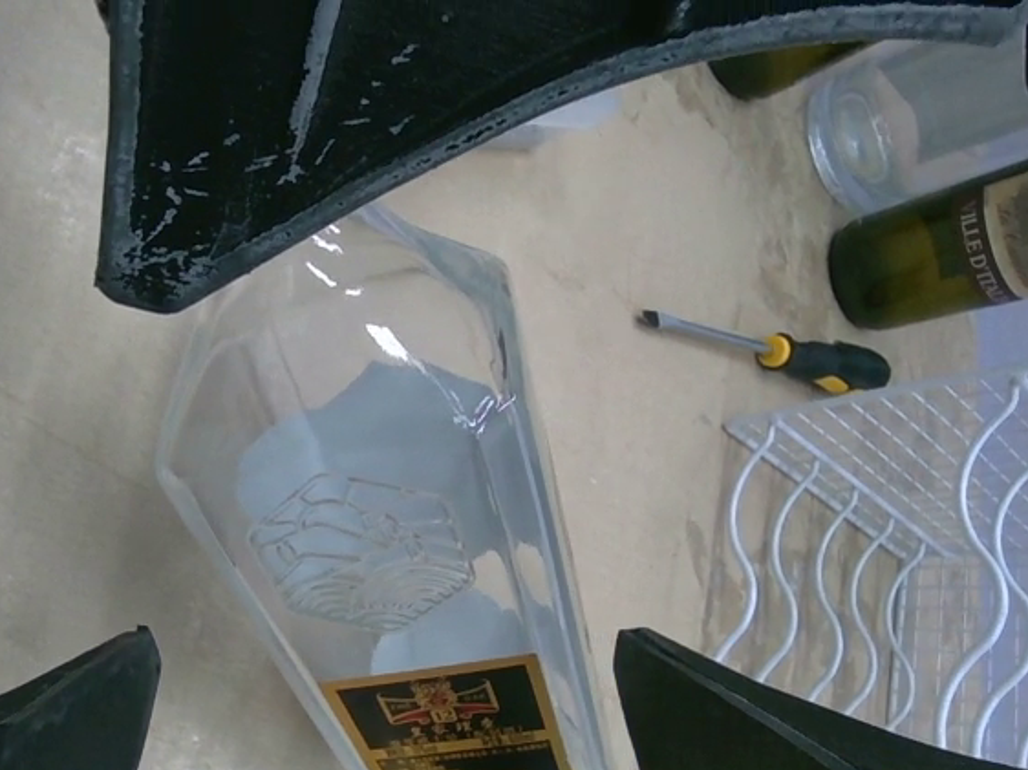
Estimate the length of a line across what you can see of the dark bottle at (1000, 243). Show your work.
Physical size ≈ 6.9 cm
Endpoints: (985, 178), (1014, 301)
Size in pixels = √((1014 - 985)² + (301 - 178)²) = 126 px
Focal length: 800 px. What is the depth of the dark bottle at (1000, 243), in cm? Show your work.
Depth = focal length × physical size / size in pixels = 800 × 6.9 / 126 = 43.8 cm
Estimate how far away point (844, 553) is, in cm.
45.4
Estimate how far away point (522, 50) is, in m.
0.099
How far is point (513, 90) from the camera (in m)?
0.100
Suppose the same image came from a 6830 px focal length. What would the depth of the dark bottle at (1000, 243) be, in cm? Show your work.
Depth = focal length × physical size / size in pixels = 6830 × 6.9 / 126 = 374.0 cm
